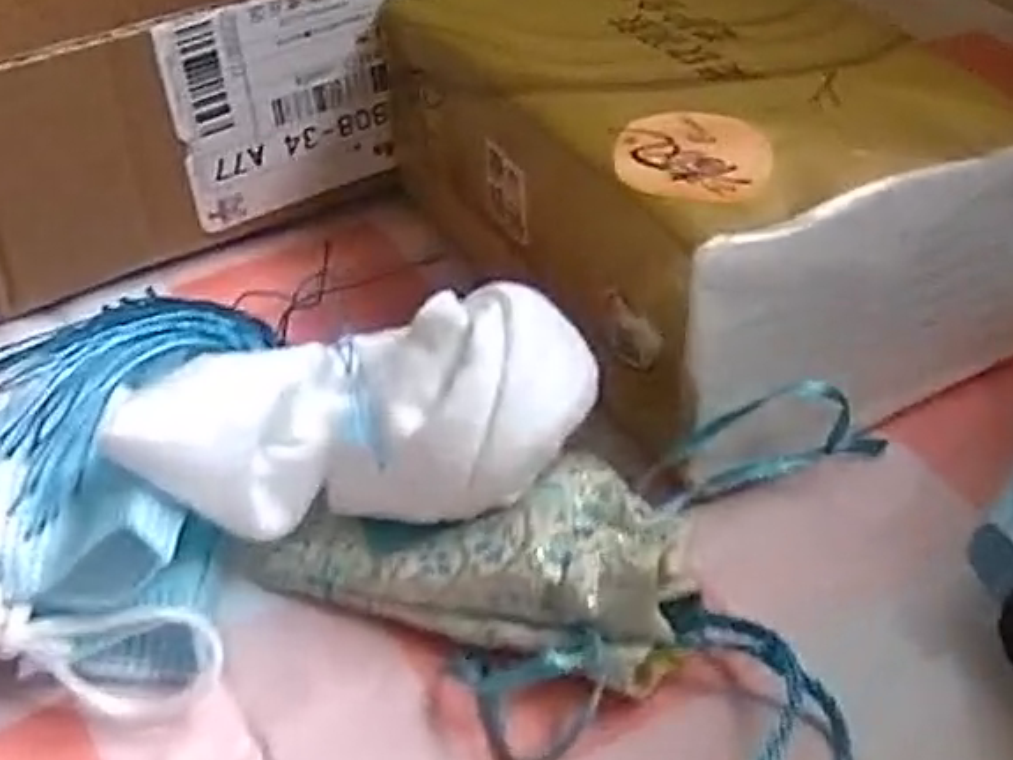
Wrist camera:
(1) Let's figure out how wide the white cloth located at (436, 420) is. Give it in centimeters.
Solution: 3 cm
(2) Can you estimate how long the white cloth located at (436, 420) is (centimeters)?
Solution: 7 cm
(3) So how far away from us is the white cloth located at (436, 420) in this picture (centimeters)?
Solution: 21 cm
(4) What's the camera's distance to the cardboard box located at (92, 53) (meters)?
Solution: 0.27 m
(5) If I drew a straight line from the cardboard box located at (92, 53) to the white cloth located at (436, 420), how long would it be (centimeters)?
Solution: 13 cm
